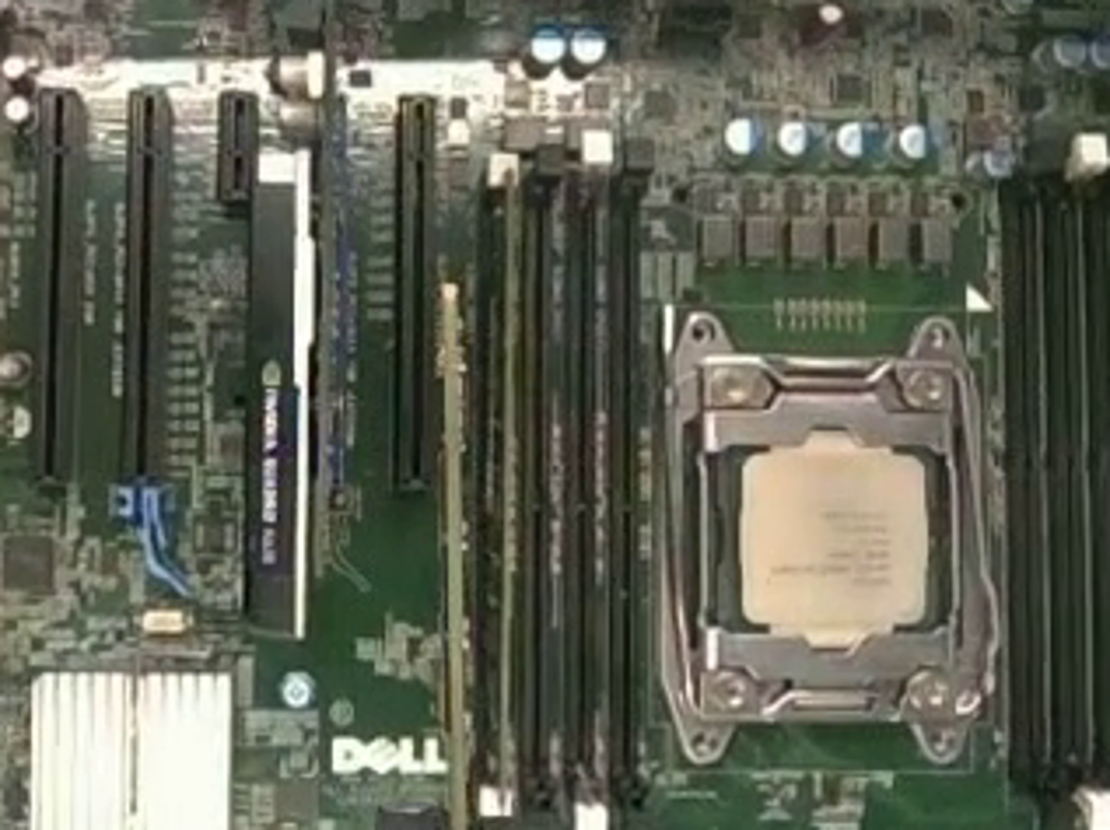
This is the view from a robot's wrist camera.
Operator: Set the gripper width for the silver processor at (828, 537): how wide is it in millimetres? Roughly is fine. Spell it out.
Robot: forty-four millimetres
Operator: How far from the camera would you say the silver processor at (828, 537) is in millimetres? Roughly is fine. Spell it out.
Robot: three hundred fourteen millimetres
